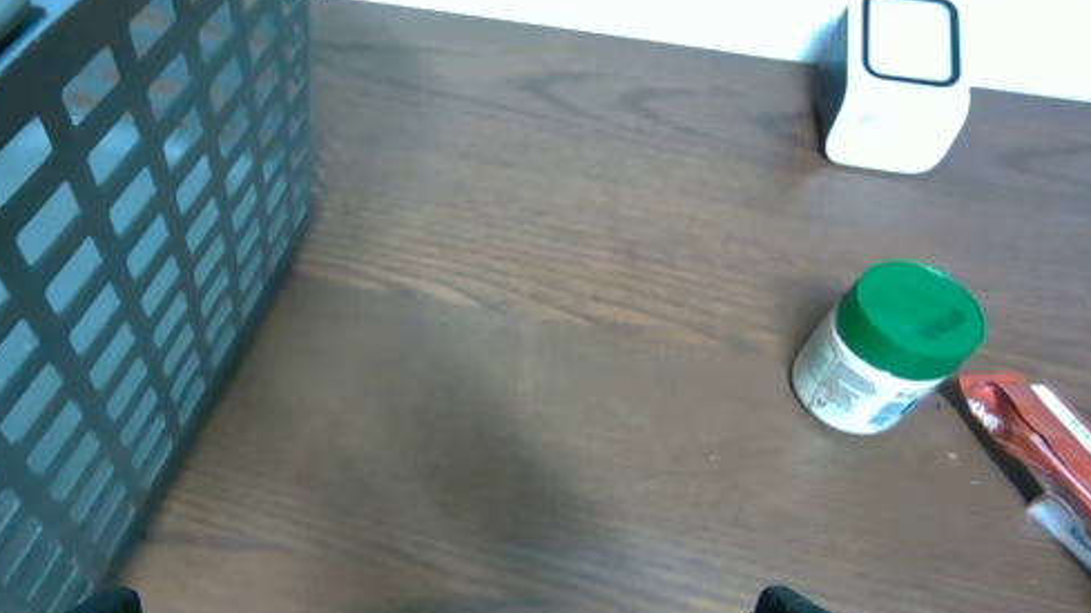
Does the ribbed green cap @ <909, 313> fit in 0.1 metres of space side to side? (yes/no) Yes.
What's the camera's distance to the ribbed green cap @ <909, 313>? Approx. 372 millimetres.
